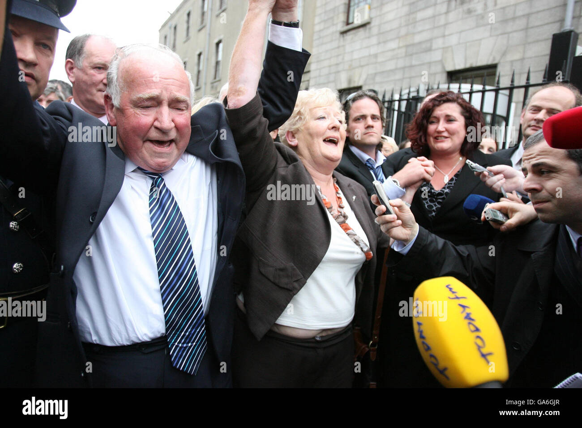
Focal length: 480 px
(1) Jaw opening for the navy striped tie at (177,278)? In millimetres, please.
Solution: 87 mm
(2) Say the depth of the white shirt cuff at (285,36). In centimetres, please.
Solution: 128.7 cm
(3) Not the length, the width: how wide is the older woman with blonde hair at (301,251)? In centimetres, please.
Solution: 43.3 cm
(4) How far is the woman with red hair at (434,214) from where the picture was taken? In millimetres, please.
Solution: 1719 mm
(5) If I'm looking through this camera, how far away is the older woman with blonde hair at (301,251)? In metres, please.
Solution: 1.319 m
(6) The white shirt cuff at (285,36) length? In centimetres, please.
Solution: 9.5 cm
